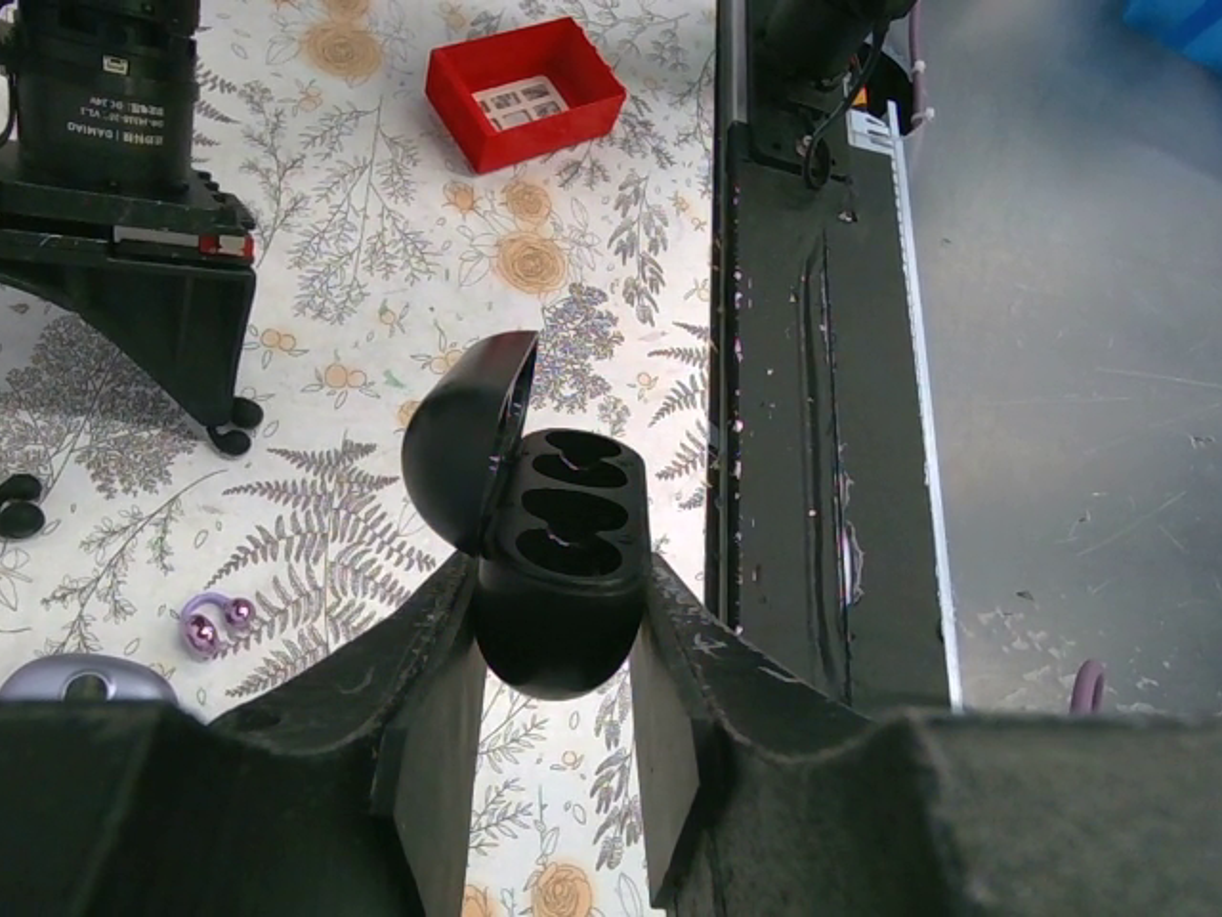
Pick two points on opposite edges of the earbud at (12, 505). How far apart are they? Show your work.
Real span: about 2.6 cm
Edge pixels: (10, 477), (16, 539)
Span in pixels = sqrt((16 - 10)^2 + (539 - 477)^2) = 62 px
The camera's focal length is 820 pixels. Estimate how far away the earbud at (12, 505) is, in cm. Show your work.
Depth = focal length * real span / span in pixels = 820 * 2.6 / 62 = 34.4 cm
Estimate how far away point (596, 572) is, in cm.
11.2
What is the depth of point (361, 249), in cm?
43.2
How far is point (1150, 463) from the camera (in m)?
0.528
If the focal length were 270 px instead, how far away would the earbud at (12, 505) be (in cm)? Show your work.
Depth = focal length * real span / span in pixels = 270 * 2.6 / 62 = 11.3 cm
